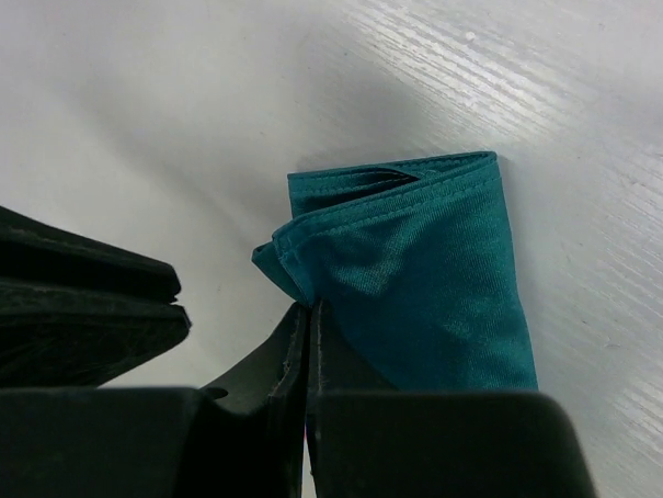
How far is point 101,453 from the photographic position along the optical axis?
31 mm

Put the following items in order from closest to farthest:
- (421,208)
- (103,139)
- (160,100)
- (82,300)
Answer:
(82,300) < (421,208) < (160,100) < (103,139)

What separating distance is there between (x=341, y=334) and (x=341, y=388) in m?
0.035

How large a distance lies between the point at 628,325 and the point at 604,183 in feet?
0.137

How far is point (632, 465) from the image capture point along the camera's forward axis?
132 mm

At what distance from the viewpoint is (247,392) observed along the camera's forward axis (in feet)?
0.241

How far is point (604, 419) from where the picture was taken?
13.3 centimetres

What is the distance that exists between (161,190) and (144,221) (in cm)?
2.3

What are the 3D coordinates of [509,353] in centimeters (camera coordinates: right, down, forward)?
(5.7, 3.3, 13.8)

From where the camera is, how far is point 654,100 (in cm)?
11.3

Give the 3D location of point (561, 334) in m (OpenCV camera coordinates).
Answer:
(0.072, 0.027, 0.134)

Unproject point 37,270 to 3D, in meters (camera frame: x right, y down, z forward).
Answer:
(-0.081, 0.006, 0.118)

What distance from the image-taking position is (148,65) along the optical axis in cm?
20.0

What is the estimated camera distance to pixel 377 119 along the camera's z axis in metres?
0.151

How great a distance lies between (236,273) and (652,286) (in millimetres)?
154

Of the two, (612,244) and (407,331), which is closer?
(612,244)

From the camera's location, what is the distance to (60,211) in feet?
0.854

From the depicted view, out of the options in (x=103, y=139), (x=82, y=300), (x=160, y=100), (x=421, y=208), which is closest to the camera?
(x=82, y=300)

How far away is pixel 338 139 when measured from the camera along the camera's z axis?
6.29 inches

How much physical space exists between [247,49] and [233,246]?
82mm

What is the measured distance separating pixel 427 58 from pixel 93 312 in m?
0.123

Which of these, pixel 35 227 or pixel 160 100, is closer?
pixel 35 227

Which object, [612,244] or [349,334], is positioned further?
[349,334]
